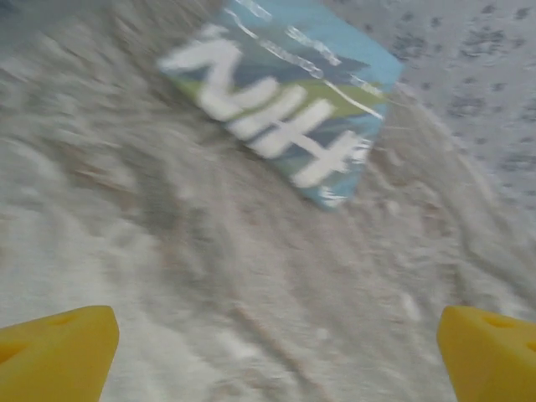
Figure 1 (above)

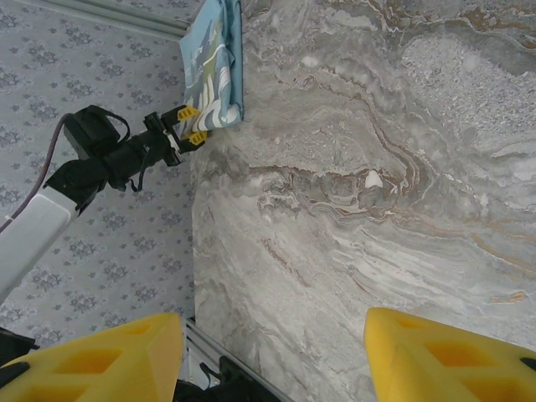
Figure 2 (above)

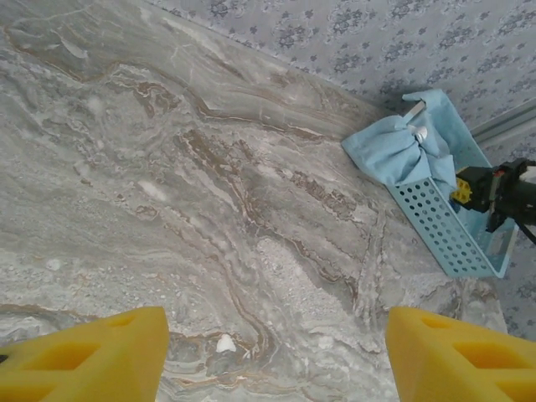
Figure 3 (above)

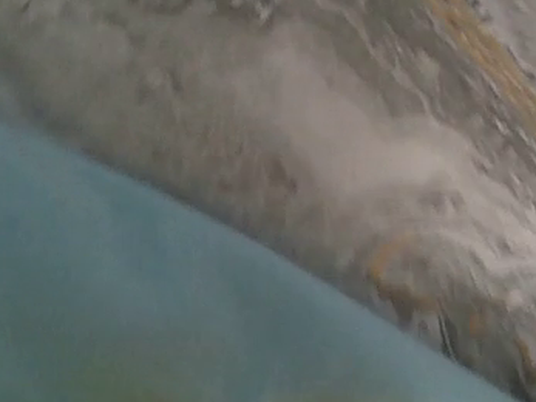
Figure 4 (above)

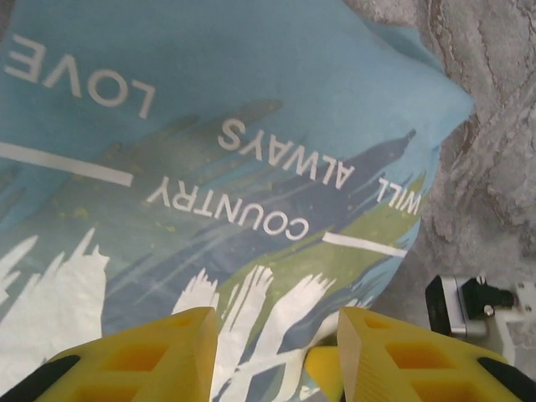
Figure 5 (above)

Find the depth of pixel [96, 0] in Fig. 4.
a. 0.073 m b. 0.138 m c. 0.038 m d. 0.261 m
a.
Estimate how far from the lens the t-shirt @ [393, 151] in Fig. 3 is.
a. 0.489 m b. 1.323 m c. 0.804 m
a.
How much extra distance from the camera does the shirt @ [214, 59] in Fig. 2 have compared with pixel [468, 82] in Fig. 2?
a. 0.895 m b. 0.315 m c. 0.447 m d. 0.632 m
b.
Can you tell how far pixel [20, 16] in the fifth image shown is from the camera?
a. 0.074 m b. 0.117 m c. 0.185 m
b.
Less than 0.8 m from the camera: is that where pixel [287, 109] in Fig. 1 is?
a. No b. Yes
b.
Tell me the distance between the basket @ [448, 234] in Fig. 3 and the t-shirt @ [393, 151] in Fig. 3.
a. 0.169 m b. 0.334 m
a.
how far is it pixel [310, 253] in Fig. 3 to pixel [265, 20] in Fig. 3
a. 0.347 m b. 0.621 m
a.
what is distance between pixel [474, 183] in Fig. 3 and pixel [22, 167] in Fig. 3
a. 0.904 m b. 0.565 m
b.
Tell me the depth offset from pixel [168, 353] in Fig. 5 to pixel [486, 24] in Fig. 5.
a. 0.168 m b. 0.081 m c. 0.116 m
a.
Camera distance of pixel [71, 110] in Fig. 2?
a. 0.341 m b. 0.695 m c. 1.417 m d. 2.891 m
b.
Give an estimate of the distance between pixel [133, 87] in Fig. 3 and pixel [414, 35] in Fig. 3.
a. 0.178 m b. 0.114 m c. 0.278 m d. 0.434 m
d.
